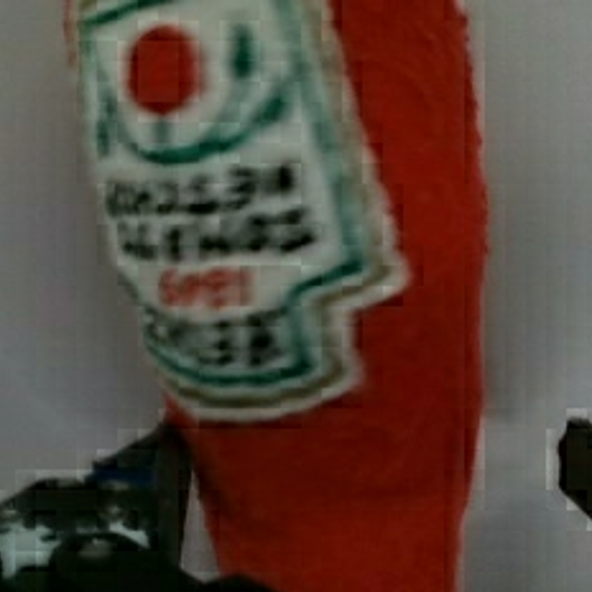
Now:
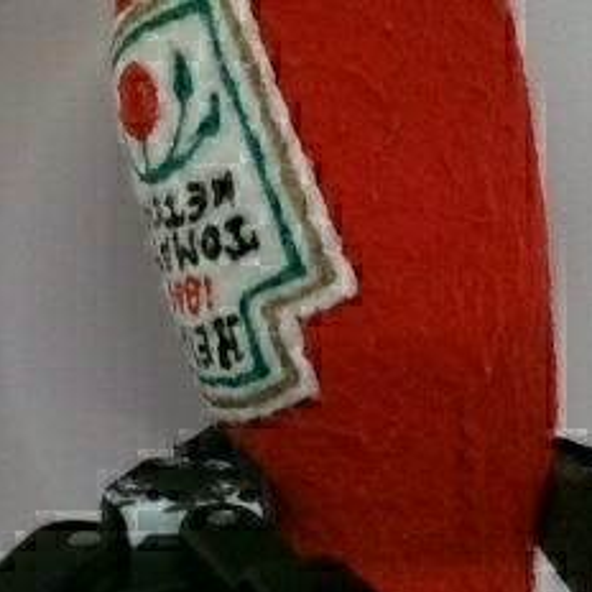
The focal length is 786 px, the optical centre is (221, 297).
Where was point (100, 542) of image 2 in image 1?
on the gripper
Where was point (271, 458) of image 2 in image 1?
moved
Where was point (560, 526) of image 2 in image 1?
on the gripper
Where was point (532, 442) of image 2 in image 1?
moved
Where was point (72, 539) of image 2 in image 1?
on the gripper
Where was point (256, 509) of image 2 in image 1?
on the gripper
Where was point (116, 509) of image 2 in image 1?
on the gripper
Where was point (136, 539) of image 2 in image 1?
on the gripper
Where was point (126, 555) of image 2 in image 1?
on the gripper
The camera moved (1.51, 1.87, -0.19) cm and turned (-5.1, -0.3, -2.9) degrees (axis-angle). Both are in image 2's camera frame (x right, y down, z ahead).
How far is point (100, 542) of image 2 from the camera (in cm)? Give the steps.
Same point in image 1: it moves with the camera, so can't triangulate
Estimated depth ≈ 10.2 cm
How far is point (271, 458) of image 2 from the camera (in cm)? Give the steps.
Same point in image 1: it moved, so can't triangulate
Estimated depth ≈ 13.4 cm
